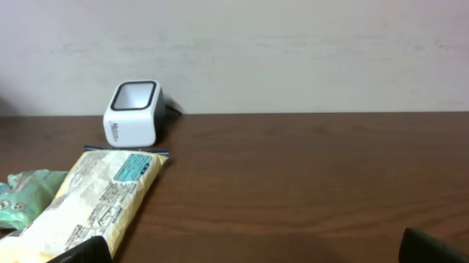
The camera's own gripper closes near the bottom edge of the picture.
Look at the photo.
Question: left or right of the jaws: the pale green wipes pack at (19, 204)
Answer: left

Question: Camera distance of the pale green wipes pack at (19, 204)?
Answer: approx. 329 mm

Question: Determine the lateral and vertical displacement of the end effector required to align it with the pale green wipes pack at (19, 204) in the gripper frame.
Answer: left 270 mm, down 117 mm

